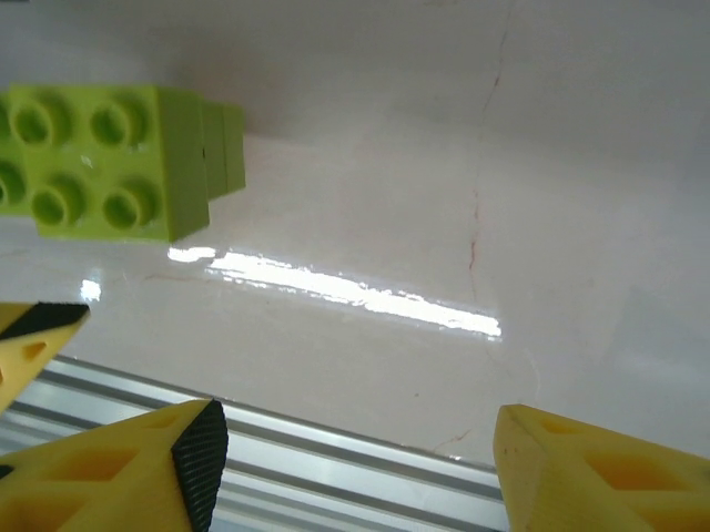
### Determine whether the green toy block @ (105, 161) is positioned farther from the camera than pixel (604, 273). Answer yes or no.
no

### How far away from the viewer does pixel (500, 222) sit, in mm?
Depth: 201 millimetres.

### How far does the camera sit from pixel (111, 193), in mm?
Roughly 87 millimetres.

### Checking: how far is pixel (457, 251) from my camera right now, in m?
Pixel (457, 251) sits about 0.208 metres away.

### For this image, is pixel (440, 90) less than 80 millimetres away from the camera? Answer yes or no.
no

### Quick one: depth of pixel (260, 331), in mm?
About 237 millimetres.

